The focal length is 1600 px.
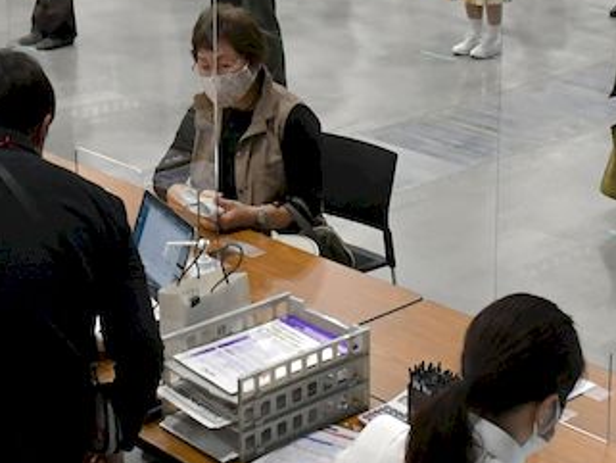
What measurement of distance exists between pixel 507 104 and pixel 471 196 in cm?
101

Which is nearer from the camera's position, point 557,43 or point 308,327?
point 308,327

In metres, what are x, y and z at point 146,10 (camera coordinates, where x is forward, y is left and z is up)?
(5.69, 0.57, 0.78)

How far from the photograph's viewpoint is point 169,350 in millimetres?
3863

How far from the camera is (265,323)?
4000mm

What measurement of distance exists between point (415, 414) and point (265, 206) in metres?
2.39

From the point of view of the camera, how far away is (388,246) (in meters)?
5.47

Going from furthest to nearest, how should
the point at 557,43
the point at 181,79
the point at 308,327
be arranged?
the point at 557,43 > the point at 181,79 > the point at 308,327

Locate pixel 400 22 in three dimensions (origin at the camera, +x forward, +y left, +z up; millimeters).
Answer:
(10220, -594, 1348)

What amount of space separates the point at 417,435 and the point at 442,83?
6.48 metres

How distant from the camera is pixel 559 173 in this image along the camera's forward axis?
6036 millimetres

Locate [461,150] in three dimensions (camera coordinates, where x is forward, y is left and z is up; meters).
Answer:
(7.81, -0.76, 0.40)

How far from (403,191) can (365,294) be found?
2.88 m

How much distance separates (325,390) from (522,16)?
6.98m

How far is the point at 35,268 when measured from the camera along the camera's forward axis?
2.91m

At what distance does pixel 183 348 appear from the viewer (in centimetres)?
387

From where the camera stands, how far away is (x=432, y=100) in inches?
339

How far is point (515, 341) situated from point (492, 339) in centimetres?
4

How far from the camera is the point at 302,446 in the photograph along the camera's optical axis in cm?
365

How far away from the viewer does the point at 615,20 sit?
10123 mm

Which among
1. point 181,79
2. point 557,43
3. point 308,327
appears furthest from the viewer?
point 557,43

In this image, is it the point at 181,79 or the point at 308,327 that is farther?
the point at 181,79
